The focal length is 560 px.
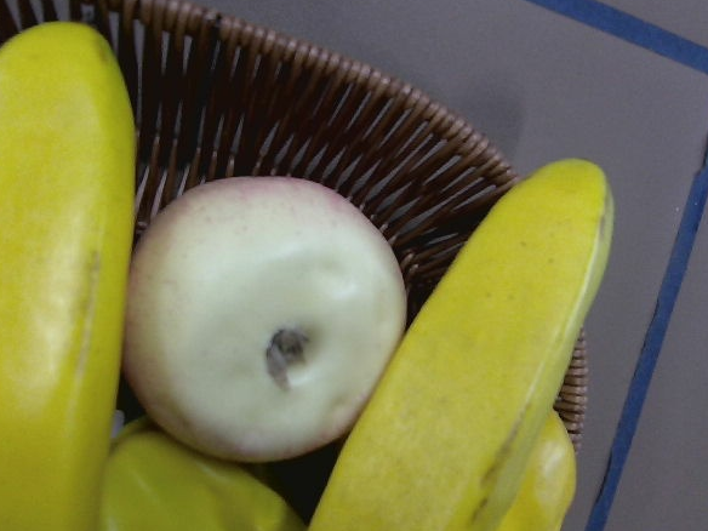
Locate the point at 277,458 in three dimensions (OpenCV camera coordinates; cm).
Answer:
(-2.0, 4.9, 14.4)

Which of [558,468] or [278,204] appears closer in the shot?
[278,204]

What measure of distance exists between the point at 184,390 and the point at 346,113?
0.308ft

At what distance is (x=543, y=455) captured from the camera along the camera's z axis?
16.3cm

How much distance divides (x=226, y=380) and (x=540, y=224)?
8.5cm

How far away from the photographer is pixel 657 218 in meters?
0.246

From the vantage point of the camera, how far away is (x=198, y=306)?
12.8 centimetres

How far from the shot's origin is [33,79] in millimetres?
118

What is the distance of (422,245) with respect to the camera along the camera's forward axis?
20.7 centimetres

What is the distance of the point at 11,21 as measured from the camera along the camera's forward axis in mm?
150

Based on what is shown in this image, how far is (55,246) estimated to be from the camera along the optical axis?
0.364ft

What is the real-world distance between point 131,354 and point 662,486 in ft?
0.851

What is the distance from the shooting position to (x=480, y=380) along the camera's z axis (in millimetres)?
125

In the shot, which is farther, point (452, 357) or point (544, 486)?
point (544, 486)

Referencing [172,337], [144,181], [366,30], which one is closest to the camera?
[172,337]

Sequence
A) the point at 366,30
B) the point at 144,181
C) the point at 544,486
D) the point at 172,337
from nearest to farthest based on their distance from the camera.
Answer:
the point at 172,337 → the point at 544,486 → the point at 144,181 → the point at 366,30

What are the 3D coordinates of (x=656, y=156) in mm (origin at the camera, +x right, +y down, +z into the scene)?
(130, -47, 241)

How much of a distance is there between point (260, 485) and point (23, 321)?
7.6cm

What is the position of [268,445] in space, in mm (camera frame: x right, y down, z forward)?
(-21, 45, 139)

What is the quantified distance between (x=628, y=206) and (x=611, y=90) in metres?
0.050

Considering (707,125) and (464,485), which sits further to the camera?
(707,125)

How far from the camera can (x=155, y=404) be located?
13.5cm

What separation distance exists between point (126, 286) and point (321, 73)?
80 millimetres
